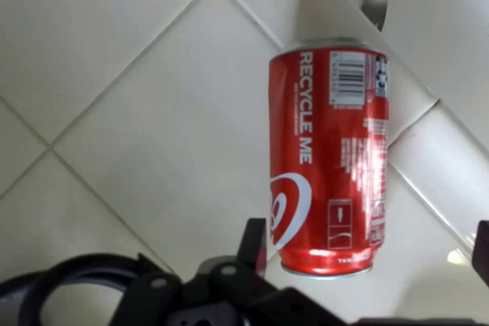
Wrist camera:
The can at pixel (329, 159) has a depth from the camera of 19 centimeters.
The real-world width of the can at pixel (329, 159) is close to 6 centimeters.
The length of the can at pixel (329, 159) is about 11 centimeters.
